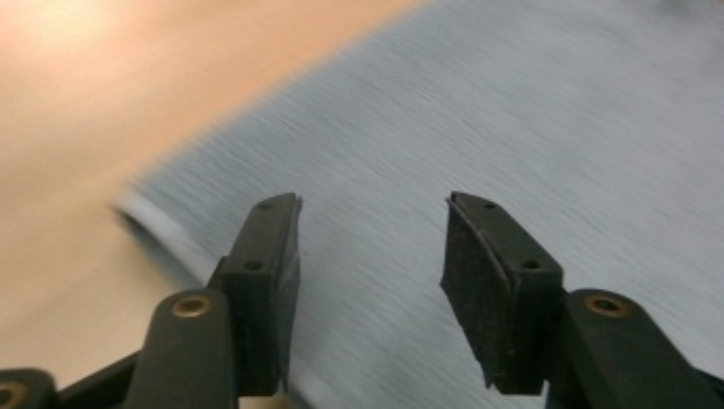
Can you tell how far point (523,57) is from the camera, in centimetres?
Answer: 23.7 cm
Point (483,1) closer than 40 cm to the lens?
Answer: yes
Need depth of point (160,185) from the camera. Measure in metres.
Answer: 0.150 m
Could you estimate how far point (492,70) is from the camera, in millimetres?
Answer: 226 mm
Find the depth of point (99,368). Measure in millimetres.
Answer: 121 mm
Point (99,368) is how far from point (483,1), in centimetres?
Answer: 25.1 cm
